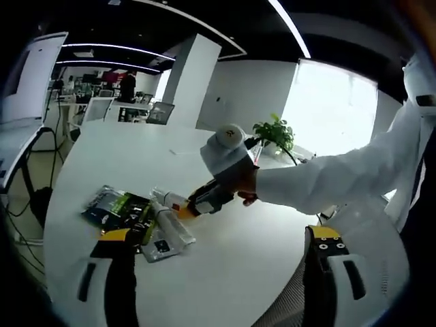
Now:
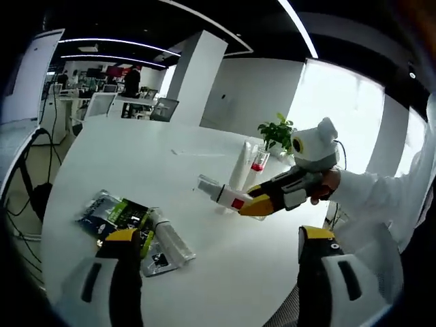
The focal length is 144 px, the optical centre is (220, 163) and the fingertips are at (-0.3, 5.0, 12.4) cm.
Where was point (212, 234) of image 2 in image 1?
[212, 221]
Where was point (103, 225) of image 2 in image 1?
[107, 216]
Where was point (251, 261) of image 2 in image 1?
[250, 246]
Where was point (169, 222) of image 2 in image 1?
[170, 210]
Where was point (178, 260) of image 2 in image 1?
[178, 245]
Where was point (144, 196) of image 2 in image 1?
[145, 190]
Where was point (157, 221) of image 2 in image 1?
[158, 210]
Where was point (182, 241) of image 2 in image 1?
[182, 226]
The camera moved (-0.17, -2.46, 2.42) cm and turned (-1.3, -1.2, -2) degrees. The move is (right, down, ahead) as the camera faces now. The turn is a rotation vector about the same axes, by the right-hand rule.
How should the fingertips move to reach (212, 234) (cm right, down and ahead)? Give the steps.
In image 1: (212, 221)
Lens distortion: too large to triangulate
Estimated depth: about 26.8 cm
Right of the camera: about -1.6 cm
Down from the camera: about 14.4 cm
From the fingertips = (right, down, depth) - fingertips = (-1.6, 14.4, 26.8) - (-0.3, 5.0, 12.4) = (-1.3, 9.4, 14.4) cm
Between the fingers? no
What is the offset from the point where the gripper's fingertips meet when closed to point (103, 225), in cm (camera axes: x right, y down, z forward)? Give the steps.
In image 1: (107, 216)
Lens distortion: too large to triangulate
Estimated depth: about 17.3 cm
Right of the camera: about -20.6 cm
Down from the camera: about 11.0 cm
From the fingertips = (right, down, depth) - fingertips = (-20.6, 11.0, 17.3) - (-0.3, 5.0, 12.4) = (-20.3, 6.0, 4.9) cm
Between the fingers? no
